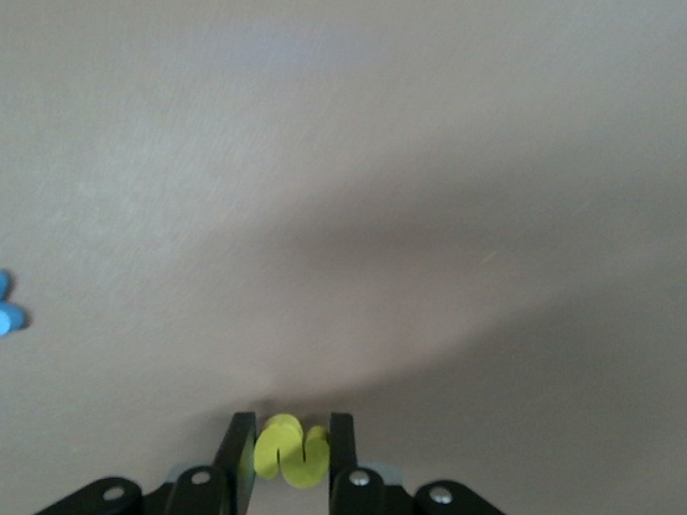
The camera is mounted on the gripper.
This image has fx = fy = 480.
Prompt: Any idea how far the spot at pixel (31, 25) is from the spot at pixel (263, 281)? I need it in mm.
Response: Approximately 113 mm.

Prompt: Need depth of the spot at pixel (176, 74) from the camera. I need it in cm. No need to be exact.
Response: Approximately 16 cm.

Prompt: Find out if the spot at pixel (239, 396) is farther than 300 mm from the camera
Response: No.

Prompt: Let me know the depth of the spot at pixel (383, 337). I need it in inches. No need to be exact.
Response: Approximately 7 in.

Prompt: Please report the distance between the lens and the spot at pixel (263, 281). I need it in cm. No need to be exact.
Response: Approximately 16 cm.

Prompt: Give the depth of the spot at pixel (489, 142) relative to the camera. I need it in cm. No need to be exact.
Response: Approximately 16 cm.

